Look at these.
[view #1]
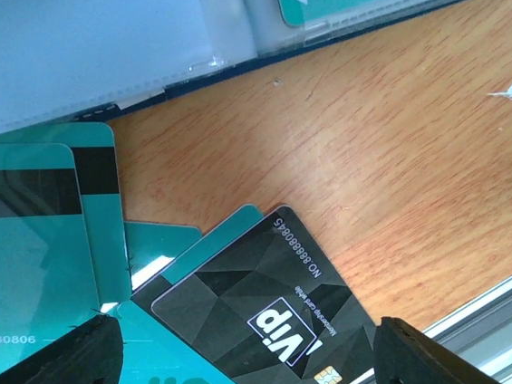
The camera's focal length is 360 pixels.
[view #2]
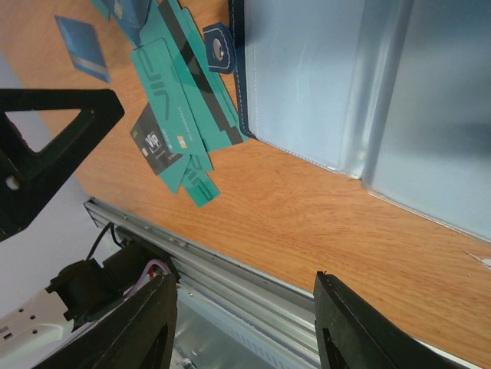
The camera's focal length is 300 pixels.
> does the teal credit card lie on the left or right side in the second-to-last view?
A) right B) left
B
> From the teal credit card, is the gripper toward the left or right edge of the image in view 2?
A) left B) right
B
